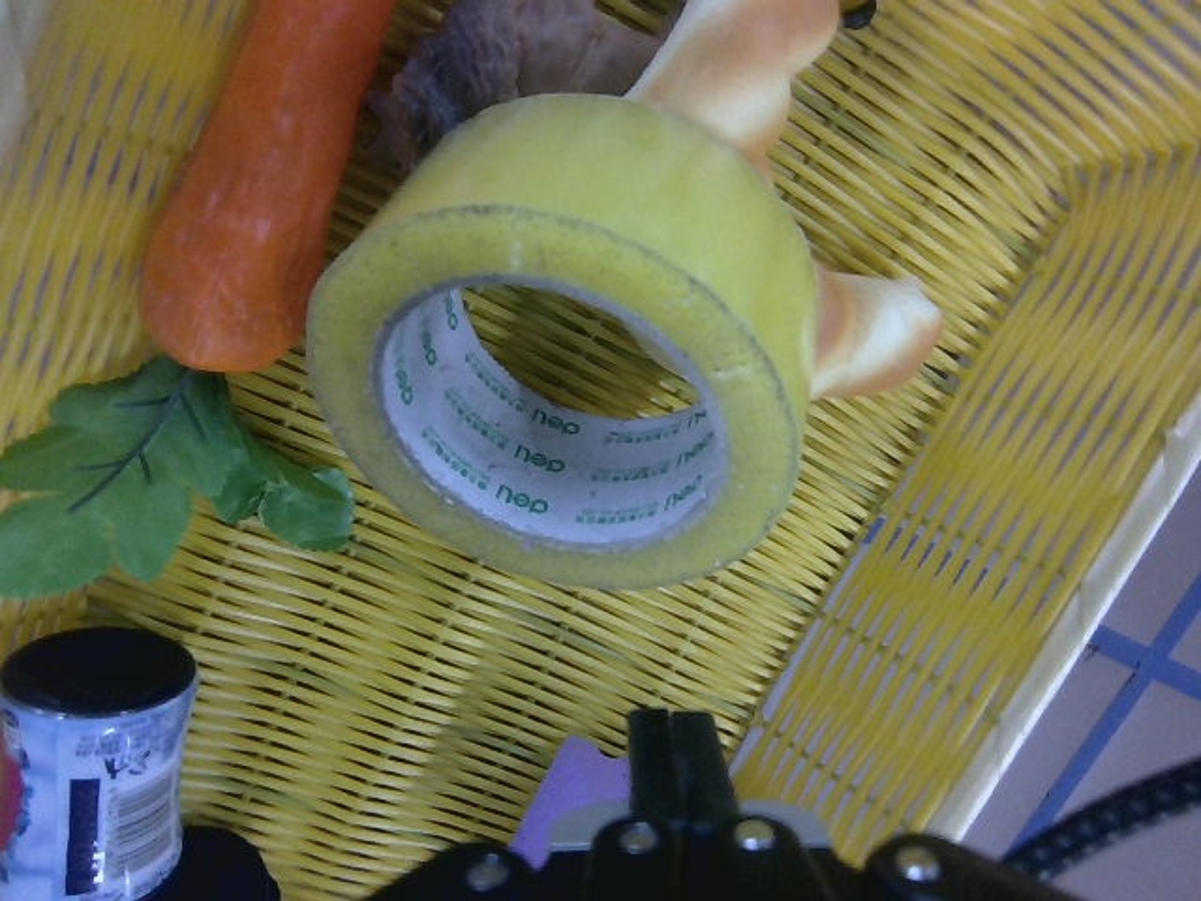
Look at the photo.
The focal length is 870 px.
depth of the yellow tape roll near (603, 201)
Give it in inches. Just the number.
6.2
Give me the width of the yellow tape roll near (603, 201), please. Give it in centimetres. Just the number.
10.5
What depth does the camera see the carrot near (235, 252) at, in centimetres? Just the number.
20.7
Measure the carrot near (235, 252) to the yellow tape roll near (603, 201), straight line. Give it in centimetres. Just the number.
10.1
